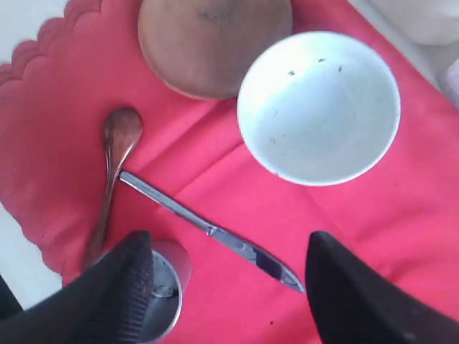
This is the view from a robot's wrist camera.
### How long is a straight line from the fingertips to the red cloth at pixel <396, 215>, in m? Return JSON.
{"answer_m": 0.249}

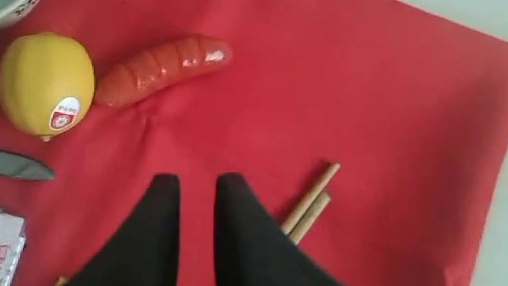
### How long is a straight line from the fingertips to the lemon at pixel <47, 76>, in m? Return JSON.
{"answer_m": 0.187}

